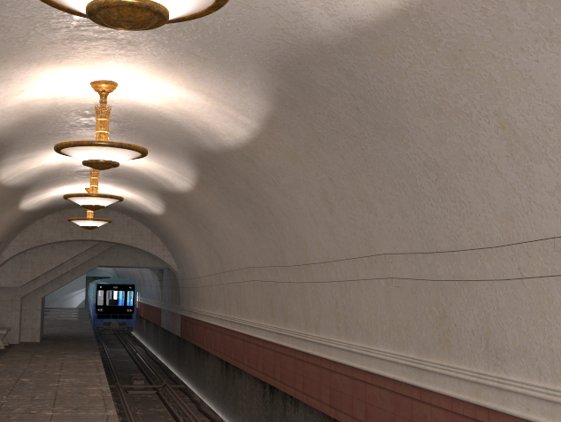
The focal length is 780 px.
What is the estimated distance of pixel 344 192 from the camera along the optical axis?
7870 mm

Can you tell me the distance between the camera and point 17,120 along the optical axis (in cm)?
939

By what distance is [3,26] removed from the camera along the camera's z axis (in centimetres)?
612

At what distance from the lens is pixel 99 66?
25.6 feet

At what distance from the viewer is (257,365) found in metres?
13.4

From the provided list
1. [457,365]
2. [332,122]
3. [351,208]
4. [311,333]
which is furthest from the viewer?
[311,333]

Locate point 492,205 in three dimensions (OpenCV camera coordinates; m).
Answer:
(1.45, -0.04, 5.49)

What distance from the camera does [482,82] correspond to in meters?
4.79

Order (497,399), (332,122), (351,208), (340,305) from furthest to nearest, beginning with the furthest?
(340,305) > (351,208) > (332,122) > (497,399)

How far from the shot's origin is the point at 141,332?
39226 millimetres

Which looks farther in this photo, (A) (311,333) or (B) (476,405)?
(A) (311,333)

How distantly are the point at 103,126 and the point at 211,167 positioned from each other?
307cm

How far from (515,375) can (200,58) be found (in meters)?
3.81

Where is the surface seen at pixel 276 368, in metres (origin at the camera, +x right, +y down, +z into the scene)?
(-0.07, 2.43, 12.20)

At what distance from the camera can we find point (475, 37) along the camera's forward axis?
452 centimetres

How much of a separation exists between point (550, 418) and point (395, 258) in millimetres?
2468

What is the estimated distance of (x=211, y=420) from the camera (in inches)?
650

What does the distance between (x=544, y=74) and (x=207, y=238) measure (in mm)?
12203

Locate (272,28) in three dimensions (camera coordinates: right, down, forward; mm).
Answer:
(-66, -1380, 5955)

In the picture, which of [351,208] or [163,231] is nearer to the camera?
[351,208]

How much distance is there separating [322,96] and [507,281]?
7.08 ft

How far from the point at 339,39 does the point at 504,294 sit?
2156mm

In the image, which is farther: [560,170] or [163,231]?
[163,231]
